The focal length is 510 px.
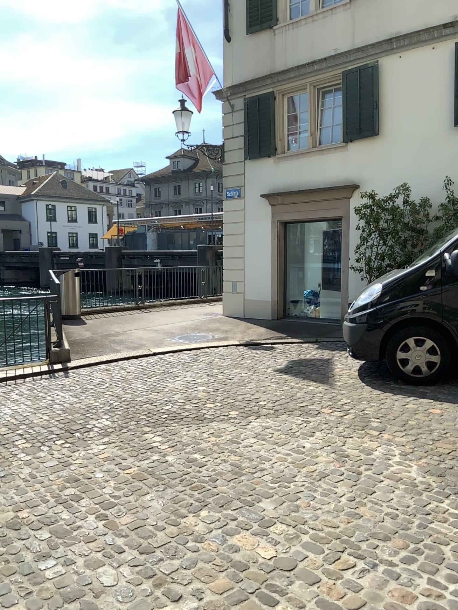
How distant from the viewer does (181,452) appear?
12.3ft

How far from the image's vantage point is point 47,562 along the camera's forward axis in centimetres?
246

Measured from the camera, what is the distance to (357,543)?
2510mm

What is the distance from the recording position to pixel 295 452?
12.1 ft

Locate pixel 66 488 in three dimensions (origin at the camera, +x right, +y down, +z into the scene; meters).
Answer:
(-1.04, 1.18, 3.24)

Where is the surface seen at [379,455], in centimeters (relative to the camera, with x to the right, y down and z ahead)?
(106, 108, 360)

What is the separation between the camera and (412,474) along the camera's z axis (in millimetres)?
3289

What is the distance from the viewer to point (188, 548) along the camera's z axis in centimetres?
252

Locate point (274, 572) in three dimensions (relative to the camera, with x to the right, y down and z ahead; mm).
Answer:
(202, 1225, 2312)

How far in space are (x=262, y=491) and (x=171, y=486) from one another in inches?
22.8

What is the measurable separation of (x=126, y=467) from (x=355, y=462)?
159cm

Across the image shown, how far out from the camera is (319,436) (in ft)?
13.1

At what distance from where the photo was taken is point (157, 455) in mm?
3730

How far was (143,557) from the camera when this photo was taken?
8.07ft
